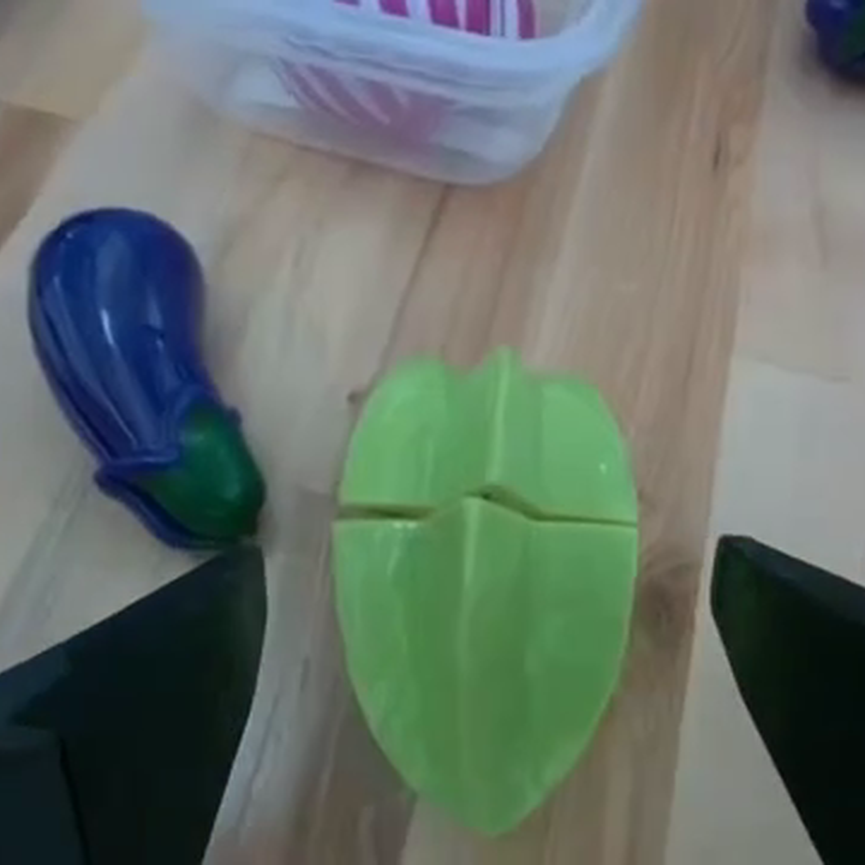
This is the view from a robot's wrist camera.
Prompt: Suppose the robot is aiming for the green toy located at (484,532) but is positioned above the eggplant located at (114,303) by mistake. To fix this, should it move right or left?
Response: right

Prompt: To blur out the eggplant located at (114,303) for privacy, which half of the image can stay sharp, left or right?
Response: right

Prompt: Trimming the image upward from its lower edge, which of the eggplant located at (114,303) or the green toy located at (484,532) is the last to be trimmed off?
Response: the eggplant

